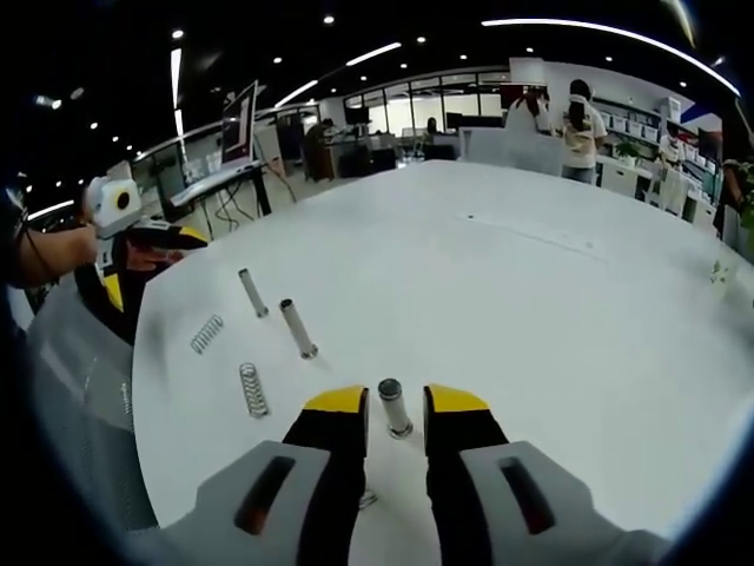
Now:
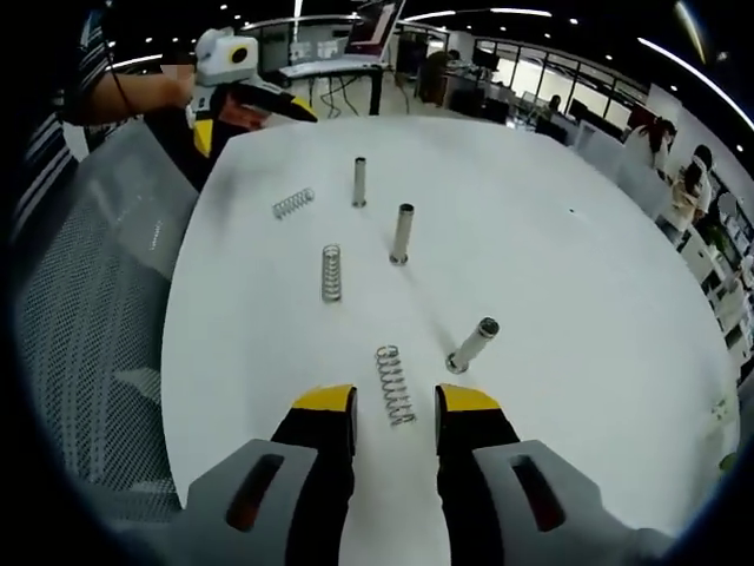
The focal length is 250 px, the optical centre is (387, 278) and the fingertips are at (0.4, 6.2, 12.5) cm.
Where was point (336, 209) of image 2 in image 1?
[244, 326]
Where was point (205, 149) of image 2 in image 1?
[119, 304]
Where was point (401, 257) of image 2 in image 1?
[310, 350]
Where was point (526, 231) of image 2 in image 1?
[429, 263]
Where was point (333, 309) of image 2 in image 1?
[265, 422]
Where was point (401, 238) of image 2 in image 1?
[297, 333]
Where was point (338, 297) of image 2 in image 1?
[266, 411]
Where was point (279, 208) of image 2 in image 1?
[197, 343]
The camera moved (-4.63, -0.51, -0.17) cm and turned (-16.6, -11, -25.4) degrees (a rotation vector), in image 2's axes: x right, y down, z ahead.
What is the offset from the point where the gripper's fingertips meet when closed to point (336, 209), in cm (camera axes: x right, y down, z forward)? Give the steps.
In image 1: (244, 326)
Lens distortion: too large to triangulate
Estimated depth ≈ 27.1 cm
Right of the camera ≈ -5.8 cm
Down from the camera ≈ -7.9 cm
From the fingertips = (right, down, depth) − fingertips = (-5.8, -7.9, 27.1) − (0.4, 6.2, 12.5) = (-6.2, -14.1, 14.6) cm
Between the fingers? no
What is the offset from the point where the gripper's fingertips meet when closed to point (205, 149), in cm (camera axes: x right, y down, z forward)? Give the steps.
In image 1: (119, 304)
Lens distortion: too large to triangulate
Estimated depth ≈ 16.0 cm
Right of the camera ≈ -16.6 cm
Down from the camera ≈ -11.9 cm
From the fingertips = (right, down, depth) − fingertips = (-16.6, -11.9, 16.0) − (0.4, 6.2, 12.5) = (-17.0, -18.1, 3.5) cm
Between the fingers? no
